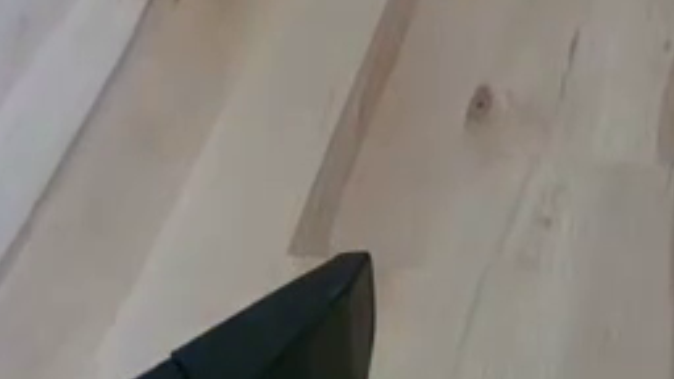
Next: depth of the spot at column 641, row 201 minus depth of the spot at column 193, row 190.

-4.6 cm

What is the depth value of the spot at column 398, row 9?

32.8 cm

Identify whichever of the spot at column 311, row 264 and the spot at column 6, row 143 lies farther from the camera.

the spot at column 6, row 143

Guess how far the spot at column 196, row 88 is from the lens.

32.6 cm

